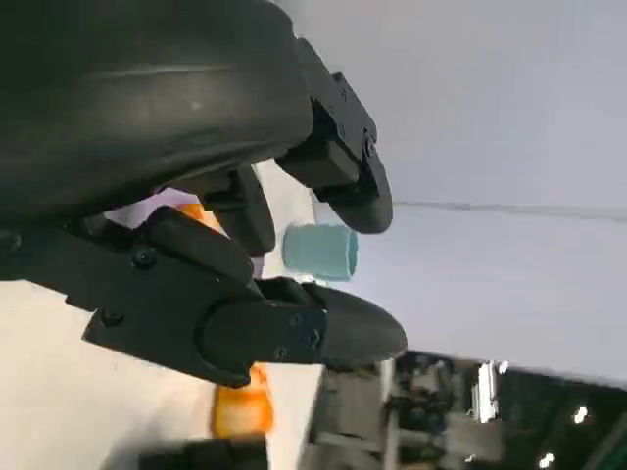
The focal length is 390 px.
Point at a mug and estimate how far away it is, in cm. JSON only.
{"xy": [319, 251], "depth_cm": 53.1}
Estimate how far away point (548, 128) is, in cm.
46.1
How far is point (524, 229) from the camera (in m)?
0.551
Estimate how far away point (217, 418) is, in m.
0.386
